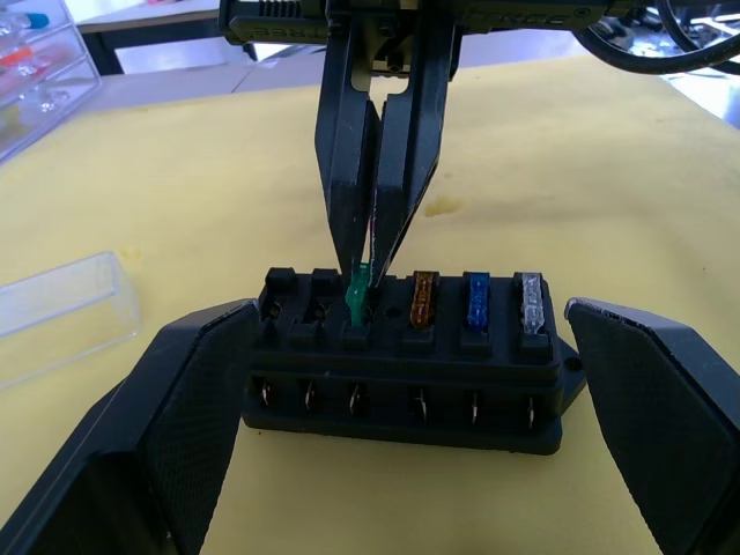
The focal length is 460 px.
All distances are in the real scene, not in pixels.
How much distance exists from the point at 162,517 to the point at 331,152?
9.0 cm

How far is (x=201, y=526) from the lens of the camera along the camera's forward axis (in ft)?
0.23

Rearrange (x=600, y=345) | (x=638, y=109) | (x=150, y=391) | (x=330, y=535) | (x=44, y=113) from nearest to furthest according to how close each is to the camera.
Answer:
(x=150, y=391), (x=600, y=345), (x=330, y=535), (x=638, y=109), (x=44, y=113)

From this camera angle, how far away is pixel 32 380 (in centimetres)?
17.2

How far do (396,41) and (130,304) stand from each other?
5.92 inches

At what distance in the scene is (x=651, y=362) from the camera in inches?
2.85

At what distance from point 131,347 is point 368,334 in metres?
0.11

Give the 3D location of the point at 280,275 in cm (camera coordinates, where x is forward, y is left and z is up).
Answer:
(14.6, 2.8, 0.0)

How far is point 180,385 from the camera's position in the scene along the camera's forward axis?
0.07 metres

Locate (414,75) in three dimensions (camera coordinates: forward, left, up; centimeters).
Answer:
(11.9, -1.3, 5.3)

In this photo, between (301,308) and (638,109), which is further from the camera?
(638,109)

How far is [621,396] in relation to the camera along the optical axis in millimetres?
81

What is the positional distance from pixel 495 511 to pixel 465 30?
13.6cm

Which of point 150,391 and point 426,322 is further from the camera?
point 426,322

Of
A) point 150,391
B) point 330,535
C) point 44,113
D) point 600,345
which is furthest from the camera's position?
point 44,113

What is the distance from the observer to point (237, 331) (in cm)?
9.0

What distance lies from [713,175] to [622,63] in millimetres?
127

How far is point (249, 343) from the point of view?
103 millimetres

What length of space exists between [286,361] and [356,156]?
0.06 m

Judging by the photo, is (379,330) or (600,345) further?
(379,330)

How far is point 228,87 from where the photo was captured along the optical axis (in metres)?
0.51

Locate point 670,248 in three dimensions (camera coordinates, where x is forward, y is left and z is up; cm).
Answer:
(18.5, -12.7, 1.1)

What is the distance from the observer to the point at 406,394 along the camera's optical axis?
0.12 metres
